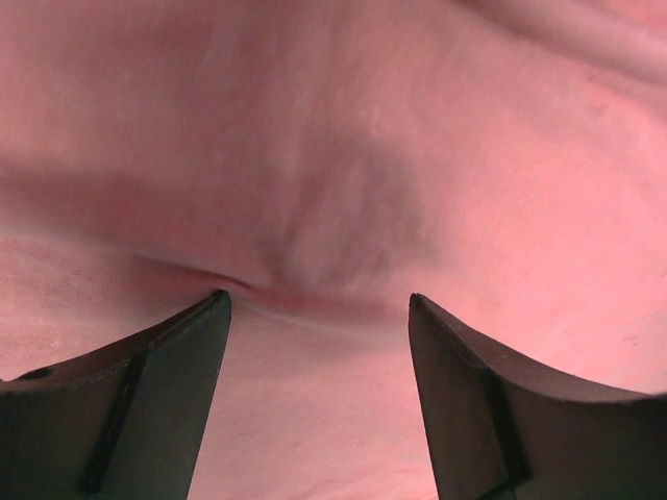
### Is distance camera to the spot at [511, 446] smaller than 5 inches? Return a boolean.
True

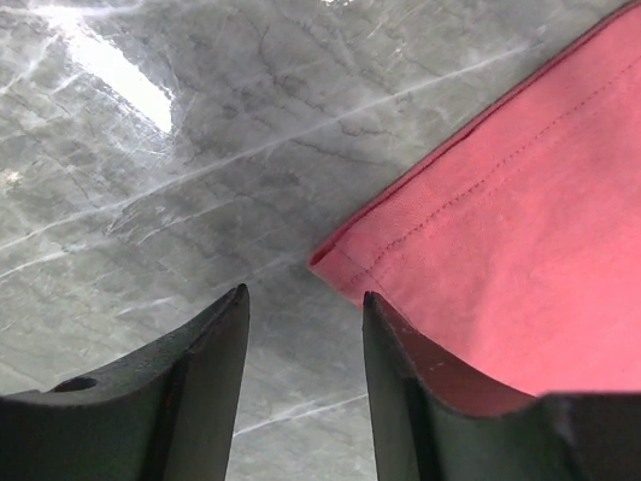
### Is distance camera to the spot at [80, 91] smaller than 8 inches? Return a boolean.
True

